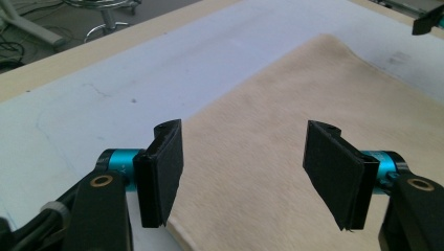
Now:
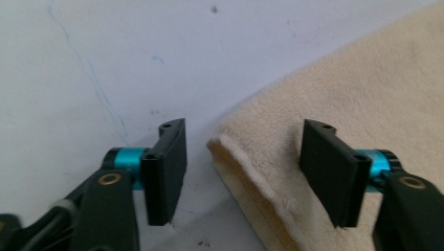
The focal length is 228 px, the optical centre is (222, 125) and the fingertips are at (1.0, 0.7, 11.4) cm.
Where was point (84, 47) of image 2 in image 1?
[58, 141]
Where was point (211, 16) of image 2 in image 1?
[132, 105]
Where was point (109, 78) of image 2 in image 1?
[73, 155]
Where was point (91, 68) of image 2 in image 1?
[63, 152]
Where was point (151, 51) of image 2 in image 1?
[95, 134]
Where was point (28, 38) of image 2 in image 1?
[27, 144]
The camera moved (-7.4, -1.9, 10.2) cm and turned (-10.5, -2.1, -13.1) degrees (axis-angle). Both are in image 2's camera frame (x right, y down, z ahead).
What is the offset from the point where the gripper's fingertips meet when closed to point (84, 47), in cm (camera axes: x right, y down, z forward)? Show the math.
In image 1: (58, 141)
Lens distortion: small
Corrected for the turn = (58, 141) rotated by (10.5, 2.1, 13.1) degrees = (73, 63)
Disparity in y = 63 - 47 = 16 px
Pixels from centre = 63 - 125 = -62 px
Depth = (focal length * move down - pixels from centre * move ahead) / disparity = (228 * (-1.9) - (-62) * 10.2) / 16 = (-433.2 - (-632.4)) / 16 = 199.2 / 16 = 12.4 cm
Right of the camera = (x - centre x) * depth / focal length = (84 - 222) * 12.4 / 228 = -7.5 cm
Down from the camera = (y - centre y) * depth / focal length = (47 - 125) * 12.4 / 228 = -4.2 cm
Offset = (right, down, depth) - fingertips = (-7.5, -4.2, 12.4) - (1.0, 0.7, 11.4) = (-8.5, -4.9, 1.0) cm
Between the fingers? no
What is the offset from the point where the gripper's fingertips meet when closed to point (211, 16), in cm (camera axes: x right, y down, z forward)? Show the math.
In image 1: (132, 105)
Lens distortion: small
Corrected for the turn = (132, 105) rotated by (10.5, 2.1, 13.1) degrees = (150, 43)
Disparity in x = 150 - 211 = -61 px
Pixels from centre = 150 - 222 = -72 px
Depth = (focal length * move right - pixels from centre * move ahead) / disparity = (228 * (-7.4) - (-72) * 10.2) / (-61) = (-1687.2 - (-734.4)) / (-61) = -952.8 / (-61) = 15.6 cm
Right of the camera = (x - centre x) * depth / focal length = (211 - 222) * 15.6 / 228 = -0.8 cm
Down from the camera = (y - centre y) * depth / focal length = (16 - 125) * 15.6 / 228 = -7.5 cm
Offset = (right, down, depth) - fingertips = (-0.8, -7.5, 15.6) - (1.0, 0.7, 11.4) = (-1.8, -8.2, 4.2) cm
Between the fingers? no
